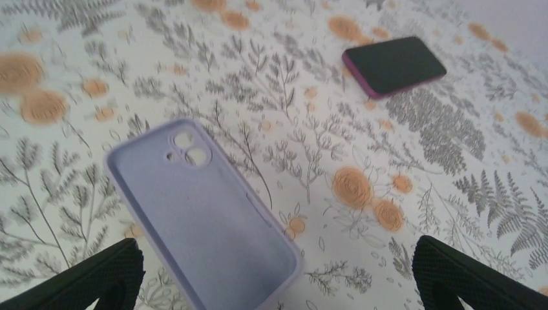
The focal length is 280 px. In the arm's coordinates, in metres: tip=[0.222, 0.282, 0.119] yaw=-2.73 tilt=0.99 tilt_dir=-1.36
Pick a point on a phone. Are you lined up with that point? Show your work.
Phone: pixel (393, 64)
Spot straight below the gripper: (235, 284)
Gap right in the image: about 0.166 m
Gap up in the image: about 0.244 m
Image right, in the arm's axes = (cos(yaw), sin(yaw)) = (cos(-2.73), sin(-2.73)) = (-0.916, -0.400)
Image up, in the arm's axes = (-sin(yaw), cos(yaw)) = (0.400, -0.916)
Move = gap right * image right + gap up * image up = 0.166 * (-0.916, -0.400) + 0.244 * (0.400, -0.916) = (-0.054, -0.290) m
New position = tip + move = (0.222, 0.282) + (-0.054, -0.290) = (0.168, -0.008) m
Distance to move = sqrt((-0.054)^2 + (-0.290)^2) = 0.295 m
Lined up (within 0.02 m)? 0.295 >= 0.02, so no
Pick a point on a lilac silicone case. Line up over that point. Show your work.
Lilac silicone case: pixel (227, 253)
Spot straight below the gripper: (235, 284)
Gap right in the image: about -0.008 m
Gap up in the image: about 0.020 m
Image right, in the arm's axes = (cos(yaw), sin(yaw)) = (cos(-2.73), sin(-2.73)) = (-0.916, -0.400)
Image up, in the arm's axes = (-sin(yaw), cos(yaw)) = (0.400, -0.916)
Move = gap right * image right + gap up * image up = -0.008 * (-0.916, -0.400) + 0.020 * (0.400, -0.916) = (0.015, -0.015) m
New position = tip + move = (0.222, 0.282) + (0.015, -0.015) = (0.237, 0.267) m
Distance to move = sqrt(0.015^2 + (-0.015)^2) = 0.021 m
Already lined up (within 0.02 m)? 0.021 >= 0.02, so no
